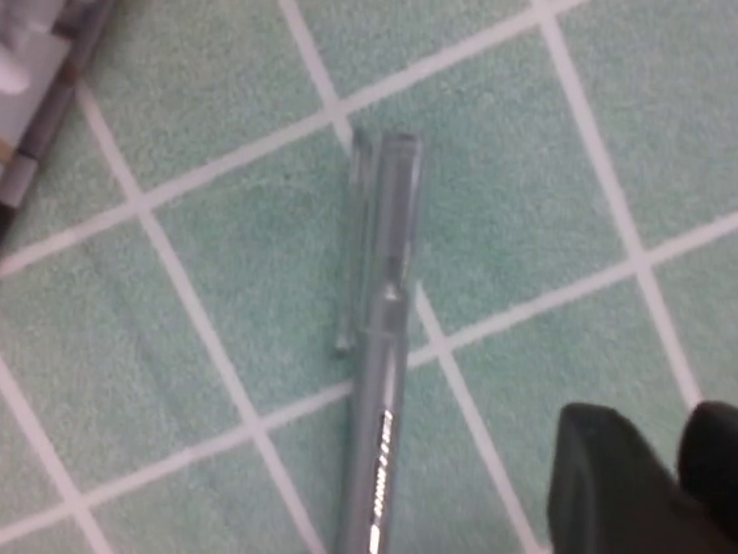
Depth estimate for the spot at <108, 242>, please. Give it in centimetres.
14.5 cm.

i need the depth for the spot at <625, 289>
Give it in centimetres.
14.4 cm.

What's the depth of the spot at <625, 133> in this frame, in centimetres?
14.1 cm.

What distance separates the spot at <266, 173> from the spot at <41, 215>, in centimetres?
4.2 cm.

The spot at <41, 215>: more than 22 cm from the lens or not?
No.

The spot at <266, 173> is how far from the camera, in centimetres?
14.4 cm.

Estimate how far from the lens the spot at <533, 451> is. Give it in centimetres.
15.2 cm.

What depth does the camera see the spot at <618, 263> at, in centimetres?
14.3 cm.

